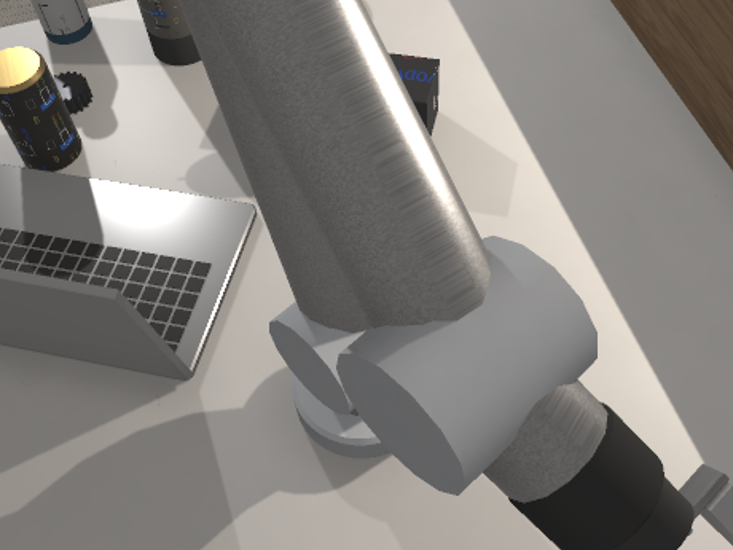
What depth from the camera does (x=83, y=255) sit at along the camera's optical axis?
2.849 feet

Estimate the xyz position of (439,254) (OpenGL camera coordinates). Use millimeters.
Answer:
(35, 10, -412)

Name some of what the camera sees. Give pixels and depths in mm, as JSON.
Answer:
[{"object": "laptop", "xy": [59, 238], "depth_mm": 882}, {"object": "gear", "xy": [74, 91], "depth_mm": 993}]

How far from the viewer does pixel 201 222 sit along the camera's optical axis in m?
0.886

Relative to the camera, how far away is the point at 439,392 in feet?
1.293

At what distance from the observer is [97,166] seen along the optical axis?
3.132ft

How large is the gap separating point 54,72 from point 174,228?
310 mm

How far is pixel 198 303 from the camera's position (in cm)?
82.8

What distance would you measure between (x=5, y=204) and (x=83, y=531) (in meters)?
0.376

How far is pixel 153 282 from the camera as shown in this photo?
2.767 feet

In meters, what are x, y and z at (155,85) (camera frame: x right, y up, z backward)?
(-0.247, 0.221, -1.026)

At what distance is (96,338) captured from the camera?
72.4cm

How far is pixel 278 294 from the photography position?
0.844 metres

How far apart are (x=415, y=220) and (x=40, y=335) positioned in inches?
18.50
